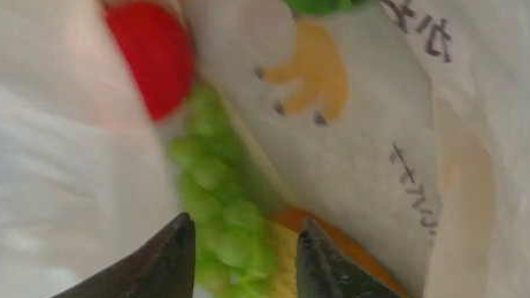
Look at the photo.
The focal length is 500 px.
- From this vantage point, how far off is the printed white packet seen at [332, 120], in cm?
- About 27.2 cm
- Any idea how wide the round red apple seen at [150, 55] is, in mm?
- About 39 mm
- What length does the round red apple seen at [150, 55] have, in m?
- About 0.063 m
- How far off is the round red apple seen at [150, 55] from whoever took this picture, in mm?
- About 276 mm
